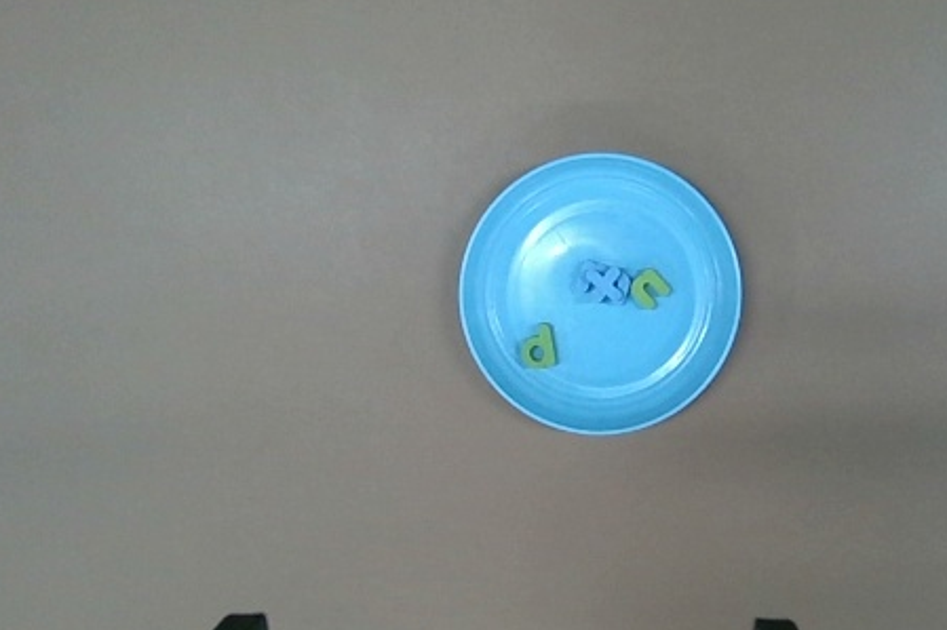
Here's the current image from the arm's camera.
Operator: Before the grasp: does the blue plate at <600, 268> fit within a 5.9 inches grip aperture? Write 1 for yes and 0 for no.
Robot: 0
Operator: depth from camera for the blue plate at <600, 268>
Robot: Relative to the camera, the blue plate at <600, 268> sits at a depth of 23.4 inches.
